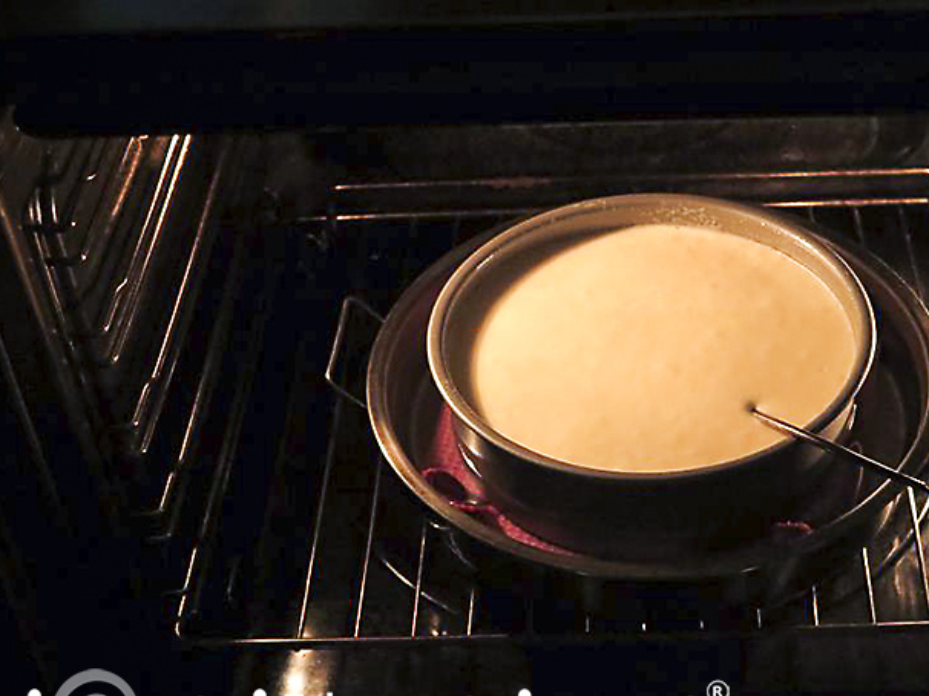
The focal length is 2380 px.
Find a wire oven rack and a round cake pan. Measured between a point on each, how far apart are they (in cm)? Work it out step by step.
Wire oven rack: at (886, 584), depth ~ 126.7 cm
Round cake pan: at (641, 492), depth ~ 116.9 cm
Offset across the image ~ 14.1 cm
Depth offset = 126.7 - 116.9 = 9.8 cm
Distance = sqrt(offset across the image**2 + depth offset**2) = sqrt(14.1**2 + 9.8**2) = 17.2 cm
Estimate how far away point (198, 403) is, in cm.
133.0
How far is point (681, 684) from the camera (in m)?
1.232
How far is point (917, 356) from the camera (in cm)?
129.9
